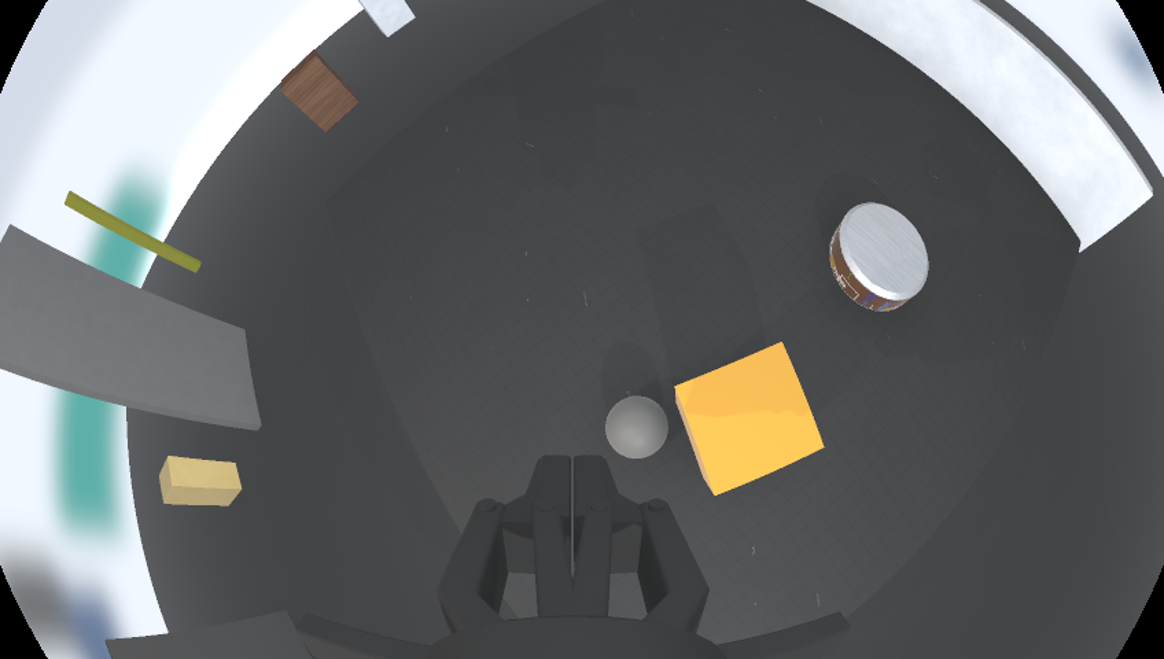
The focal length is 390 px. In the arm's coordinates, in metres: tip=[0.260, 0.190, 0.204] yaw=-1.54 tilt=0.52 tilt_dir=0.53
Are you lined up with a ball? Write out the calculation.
Ball: at (636, 427)
Spot straight below the gripper: (629, 459)
Gap right in the picture ~ 0.010 m
Gap up in the picture ~ 0.022 m
Picture right, in the arm's axes = (cos(yaw), sin(yaw)) = (cos(-1.54), sin(-1.54)) = (0.031, -1.000)
Picture up, in the arm's axes = (-sin(yaw), cos(yaw)) = (1.000, 0.031)
Move = gap right * picture right + gap up * picture up = 0.010 * (0.031, -1.000) + 0.022 * (1.000, 0.031) = (0.022, -0.009) m
New position = tip + move = (0.260, 0.190) + (0.022, -0.009) = (0.282, 0.181) m
Length of the move = sqrt(0.022**2 + (-0.009)**2) = 0.024 m
Lined up (within 0.02 m)? 0.024 >= 0.02, so no
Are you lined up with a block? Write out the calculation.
Block: at (747, 419)
Spot straight below the gripper: (629, 459)
Gap right in the picture ~ 0.071 m
Gap up in the picture ~ 0.021 m
Picture right, in the arm's axes = (cos(yaw), sin(yaw)) = (cos(-1.54), sin(-1.54)) = (0.031, -1.000)
Picture up, in the arm's axes = (-sin(yaw), cos(yaw)) = (1.000, 0.031)
Move = gap right * picture right + gap up * picture up = 0.071 * (0.031, -1.000) + 0.021 * (1.000, 0.031) = (0.023, -0.070) m
New position = tip + move = (0.260, 0.190) + (0.023, -0.070) = (0.283, 0.120) m
Length of the move = sqrt(0.023**2 + (-0.070)**2) = 0.074 m
Lined up (within 0.02 m)? 0.074 >= 0.02, so no
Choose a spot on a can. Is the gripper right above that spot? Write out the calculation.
Can: at (877, 257)
Spot straight below the gripper: (629, 459)
Gap right in the picture ~ 0.201 m
Gap up in the picture ~ 0.130 m
Picture right, in the arm's axes = (cos(yaw), sin(yaw)) = (cos(-1.54), sin(-1.54)) = (0.031, -1.000)
Picture up, in the arm's axes = (-sin(yaw), cos(yaw)) = (1.000, 0.031)
Move = gap right * picture right + gap up * picture up = 0.201 * (0.031, -1.000) + 0.130 * (1.000, 0.031) = (0.136, -0.197) m
New position = tip + move = (0.260, 0.190) + (0.136, -0.197) = (0.396, -0.007) m
Length of the move = sqrt(0.136**2 + (-0.197)**2) = 0.239 m
Lined up (within 0.02 m)? 0.239 >= 0.02, so no
